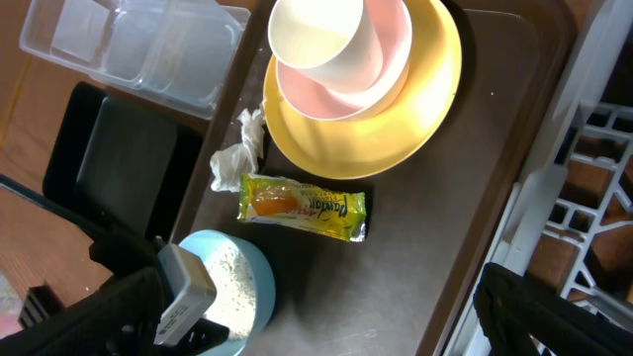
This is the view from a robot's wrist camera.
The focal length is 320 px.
By how much, and which way, is the pale pink bowl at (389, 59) off to the side of the gripper? Measure in metres. A rough figure will do. Just the number. Count right as positive.

+0.06

You're trying to reach the green-and-yellow wrapper. Move left or right?

left

how far is the crumpled tissue away from the gripper tips
Measure in metres. A rough figure will do. Just the number.

0.26

What translation of the gripper, in its own frame, lands the fingertips on the white cup? Measure in metres. A rough figure will do. Just the number. Positive means right and down and forward.

(+0.00, -0.07, +0.18)

Up or down, in the image from the gripper's camera, to point the fingers at the pale pink bowl?

up

